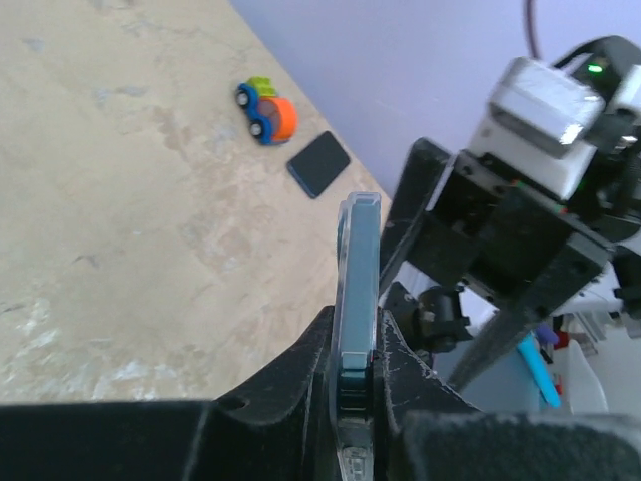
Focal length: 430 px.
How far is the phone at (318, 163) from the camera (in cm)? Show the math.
Physical span ~ 6.7 cm
Opposite edges: (306, 148), (333, 180)
Span in the image = sqrt((333 - 306)**2 + (180 - 148)**2) = 42 px
Distance from the camera = focal length * physical span / span in the image = 430 * 6.7 / 42 = 68.6 cm
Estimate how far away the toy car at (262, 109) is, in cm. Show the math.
Physical span ~ 10.1 cm
Opposite edges: (240, 84), (289, 138)
Span in the image = sqrt((289 - 240)**2 + (138 - 84)**2) = 73 px
Distance from the camera = focal length * physical span / span in the image = 430 * 10.1 / 73 = 59.5 cm
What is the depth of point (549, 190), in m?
0.221
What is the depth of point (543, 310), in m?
0.225
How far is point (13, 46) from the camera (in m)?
0.415
